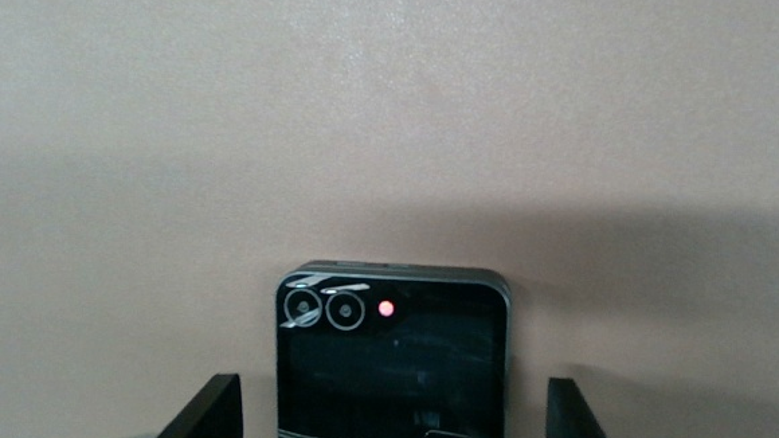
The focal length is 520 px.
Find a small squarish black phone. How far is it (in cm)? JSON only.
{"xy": [394, 401], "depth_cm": 15.5}
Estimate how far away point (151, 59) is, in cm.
17.1
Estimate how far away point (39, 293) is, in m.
0.19
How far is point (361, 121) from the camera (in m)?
0.16
